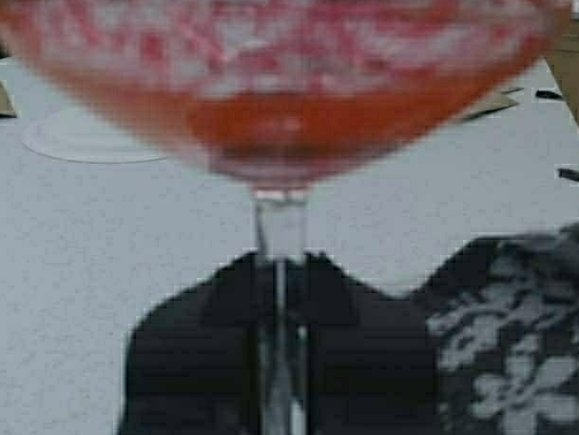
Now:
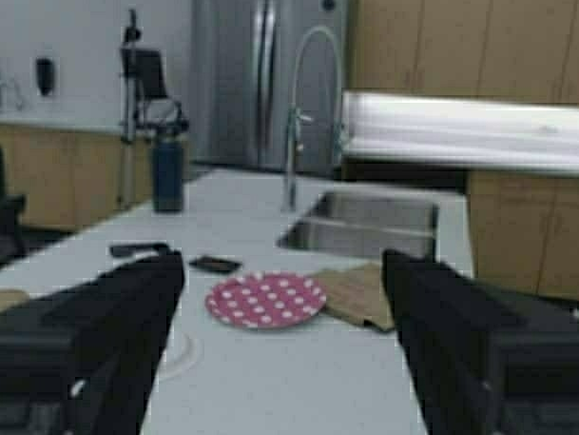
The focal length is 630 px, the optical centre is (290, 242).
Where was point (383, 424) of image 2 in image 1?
[476, 201]
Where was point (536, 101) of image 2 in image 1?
out of view
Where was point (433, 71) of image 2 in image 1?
out of view
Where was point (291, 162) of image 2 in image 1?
out of view
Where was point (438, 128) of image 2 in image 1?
out of view
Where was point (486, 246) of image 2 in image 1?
hidden
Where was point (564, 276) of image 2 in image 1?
out of view
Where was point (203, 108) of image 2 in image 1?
out of view
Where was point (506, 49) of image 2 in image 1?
out of view
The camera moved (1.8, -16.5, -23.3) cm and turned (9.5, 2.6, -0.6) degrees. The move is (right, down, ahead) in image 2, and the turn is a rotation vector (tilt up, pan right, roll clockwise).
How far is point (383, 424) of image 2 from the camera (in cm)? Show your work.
Match in image 1: (476, 201)
Lens distortion: small
With the camera's turn undone = (476, 201) rotated by (-9.5, -2.6, 0.6) degrees = (446, 307)
Parallax in y = 307 - 424 = -117 px
Pixels from centre = 307 - 242 = 65 px
Depth = (focal length · move down - pixels from centre · move ahead) / parallax = (630 · (-16.5) - 65 · (-23.3)) / (-117) = (-10395 - (-1514.5)) / (-117) = -8880.5 / (-117) = 75.9 cm
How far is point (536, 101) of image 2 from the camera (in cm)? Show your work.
Match in image 1: out of view, so can't triangulate
Depth ≈ 345.1 cm
